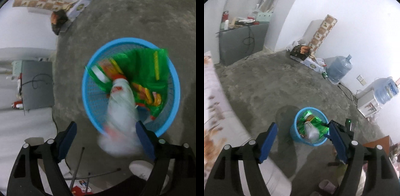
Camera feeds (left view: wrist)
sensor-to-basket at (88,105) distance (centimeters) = 27.1
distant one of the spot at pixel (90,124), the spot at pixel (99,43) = spot at pixel (90,124)
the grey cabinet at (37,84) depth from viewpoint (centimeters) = 88.3
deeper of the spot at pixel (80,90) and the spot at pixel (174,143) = spot at pixel (80,90)
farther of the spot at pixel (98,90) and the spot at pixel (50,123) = spot at pixel (50,123)
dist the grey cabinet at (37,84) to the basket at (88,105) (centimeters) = 91.6
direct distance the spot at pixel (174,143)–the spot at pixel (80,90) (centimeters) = 64.0
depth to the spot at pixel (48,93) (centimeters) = 97.5
